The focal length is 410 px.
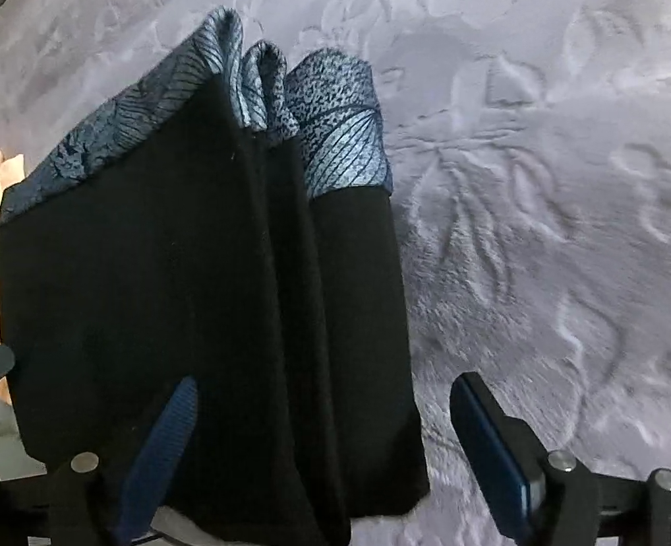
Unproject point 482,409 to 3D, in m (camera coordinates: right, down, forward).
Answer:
(0.036, 0.033, 0.090)

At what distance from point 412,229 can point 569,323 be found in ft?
0.214

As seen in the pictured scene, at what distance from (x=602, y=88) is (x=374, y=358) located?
13.0cm

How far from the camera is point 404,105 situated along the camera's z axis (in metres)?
0.160

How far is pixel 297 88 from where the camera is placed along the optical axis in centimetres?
13.5

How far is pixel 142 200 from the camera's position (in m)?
0.152

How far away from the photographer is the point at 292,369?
11.5cm

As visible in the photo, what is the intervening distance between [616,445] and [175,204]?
185 mm

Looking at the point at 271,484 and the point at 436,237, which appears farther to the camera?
the point at 436,237

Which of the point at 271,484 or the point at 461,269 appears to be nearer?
the point at 271,484

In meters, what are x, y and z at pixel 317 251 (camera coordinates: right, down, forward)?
(-0.006, -0.006, 0.123)

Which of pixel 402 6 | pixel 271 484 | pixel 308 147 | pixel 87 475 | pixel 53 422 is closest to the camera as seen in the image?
pixel 87 475

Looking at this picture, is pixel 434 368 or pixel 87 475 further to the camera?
pixel 434 368

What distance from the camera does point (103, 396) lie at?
6.68 inches

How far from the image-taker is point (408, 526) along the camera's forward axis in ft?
0.490

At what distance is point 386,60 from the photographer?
16.3 centimetres

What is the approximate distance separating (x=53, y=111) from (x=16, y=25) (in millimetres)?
388

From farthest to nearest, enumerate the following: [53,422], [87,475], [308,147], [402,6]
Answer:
[53,422] > [402,6] > [308,147] > [87,475]

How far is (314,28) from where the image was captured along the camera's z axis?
18.0 cm

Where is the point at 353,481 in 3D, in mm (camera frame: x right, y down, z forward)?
(6, 65, 114)

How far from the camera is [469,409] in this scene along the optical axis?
0.094 m

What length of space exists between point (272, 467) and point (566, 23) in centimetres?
20.0
